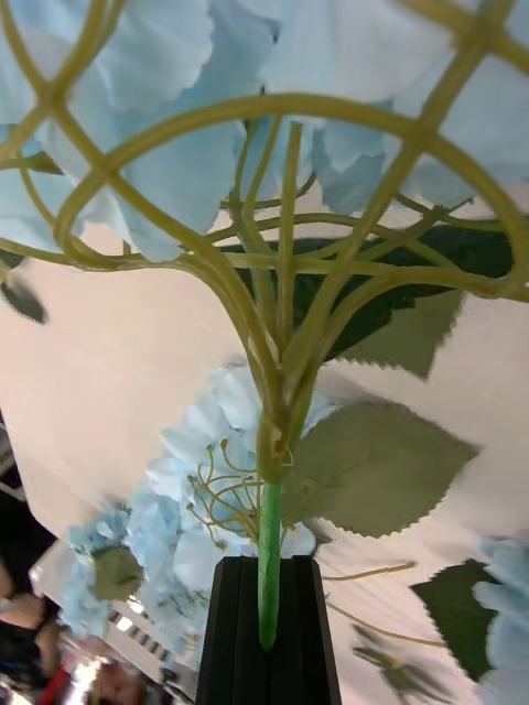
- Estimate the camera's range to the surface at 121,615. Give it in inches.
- About 34.1 inches
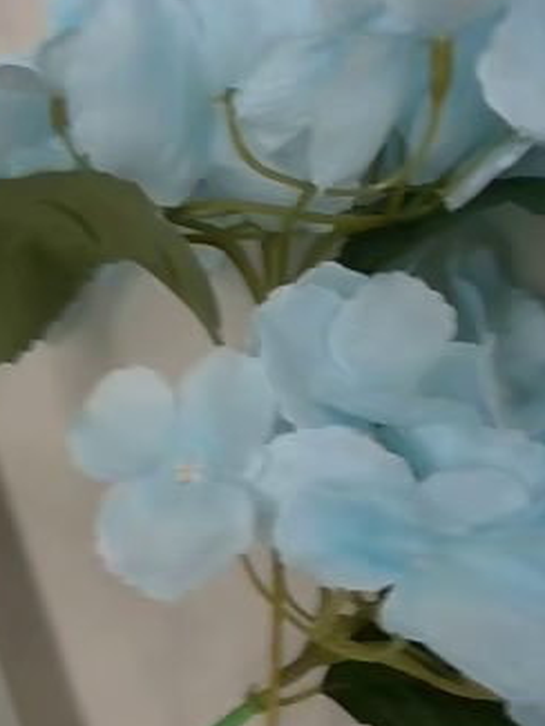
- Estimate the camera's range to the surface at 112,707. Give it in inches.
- About 10.5 inches
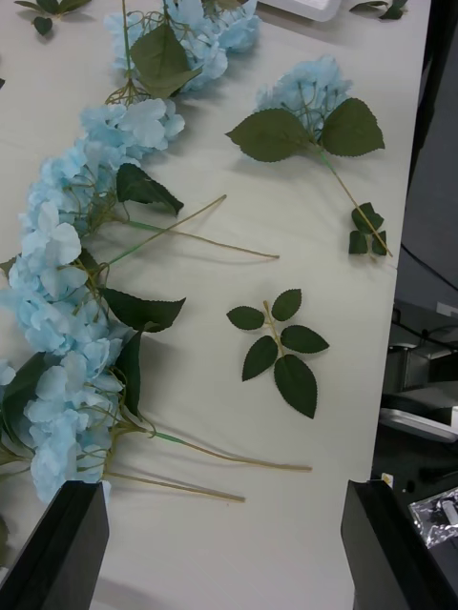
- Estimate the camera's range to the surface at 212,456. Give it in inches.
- About 15.7 inches
